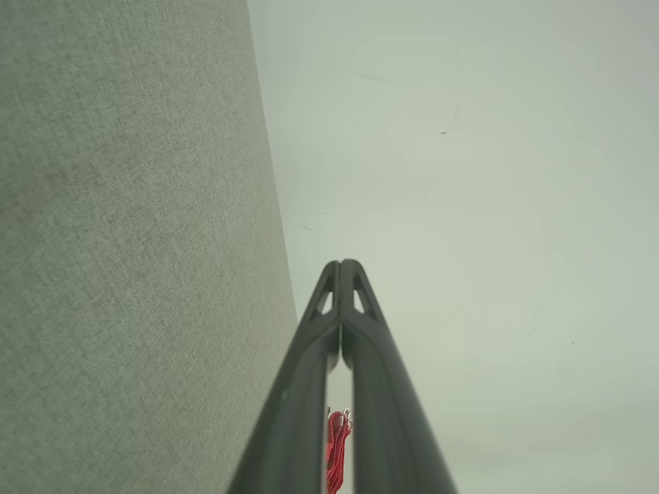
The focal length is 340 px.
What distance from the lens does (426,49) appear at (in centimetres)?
46.2

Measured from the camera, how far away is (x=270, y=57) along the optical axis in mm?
487

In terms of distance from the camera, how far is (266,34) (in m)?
0.48

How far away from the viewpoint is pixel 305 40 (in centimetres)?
47.6

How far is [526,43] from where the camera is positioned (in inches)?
17.40

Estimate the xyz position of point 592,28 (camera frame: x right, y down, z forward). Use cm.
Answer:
(34.6, -28.9, 42.4)

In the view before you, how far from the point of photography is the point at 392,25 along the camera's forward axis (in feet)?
1.51

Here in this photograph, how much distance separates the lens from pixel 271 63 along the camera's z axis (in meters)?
0.49

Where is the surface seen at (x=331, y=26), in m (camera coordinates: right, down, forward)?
(0.004, -0.305, 0.467)

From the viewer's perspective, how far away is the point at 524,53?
1.465 ft

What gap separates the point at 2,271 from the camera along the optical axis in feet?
0.41
